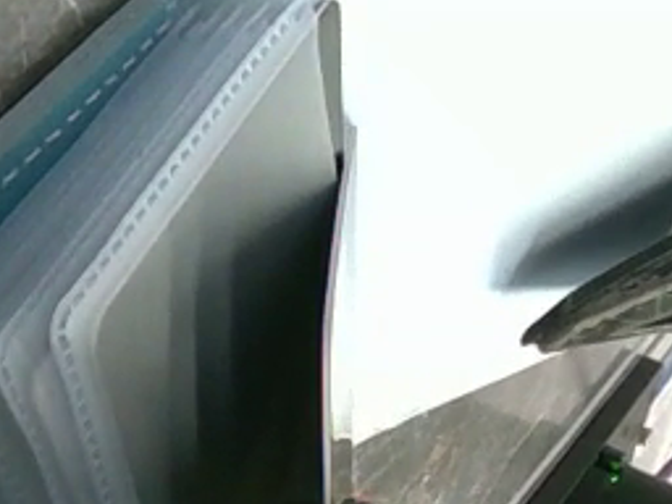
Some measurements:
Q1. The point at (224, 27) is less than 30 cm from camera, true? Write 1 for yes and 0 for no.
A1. 1

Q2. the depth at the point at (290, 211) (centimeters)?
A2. The camera is 13.0 cm from the point at (290, 211).

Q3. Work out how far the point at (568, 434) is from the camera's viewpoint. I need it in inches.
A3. That's 16.5 in.

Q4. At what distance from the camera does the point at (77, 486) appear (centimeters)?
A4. I'd estimate 10.2 cm.

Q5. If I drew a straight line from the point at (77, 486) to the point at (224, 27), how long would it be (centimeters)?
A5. Close to 4.8 cm.

